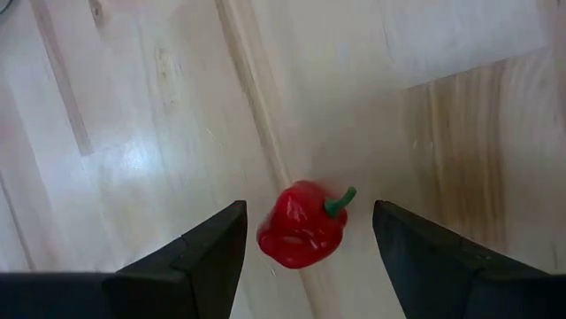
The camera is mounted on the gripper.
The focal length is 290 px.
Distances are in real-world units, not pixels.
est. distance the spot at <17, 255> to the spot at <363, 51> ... 10.9 inches
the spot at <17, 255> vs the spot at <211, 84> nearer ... the spot at <211, 84>
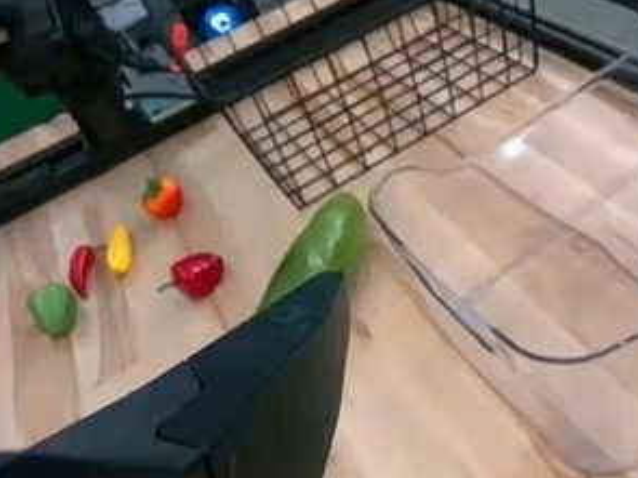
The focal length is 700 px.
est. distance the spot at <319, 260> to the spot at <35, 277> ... 11.4 inches
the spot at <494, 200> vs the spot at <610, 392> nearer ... the spot at <610, 392>
